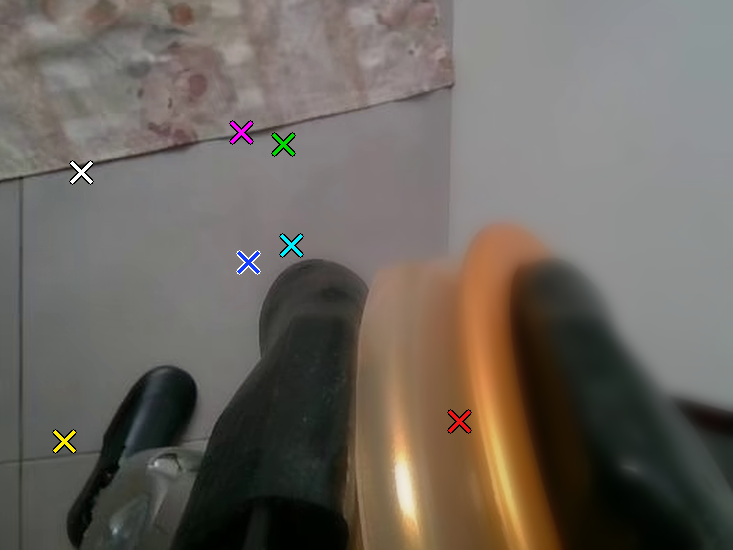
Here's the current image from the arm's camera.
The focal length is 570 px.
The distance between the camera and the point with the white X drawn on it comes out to 59.7 centimeters.
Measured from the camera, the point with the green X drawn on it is 66.9 centimeters away.
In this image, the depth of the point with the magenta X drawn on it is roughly 65.0 centimeters.
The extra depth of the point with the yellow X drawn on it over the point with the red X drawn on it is 53.9 centimeters.
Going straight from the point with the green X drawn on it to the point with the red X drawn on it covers 63.7 centimeters.
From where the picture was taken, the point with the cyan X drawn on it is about 68.1 centimeters away.
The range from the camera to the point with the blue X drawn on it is 66.3 centimeters.
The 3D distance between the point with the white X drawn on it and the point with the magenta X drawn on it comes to 17.4 centimeters.
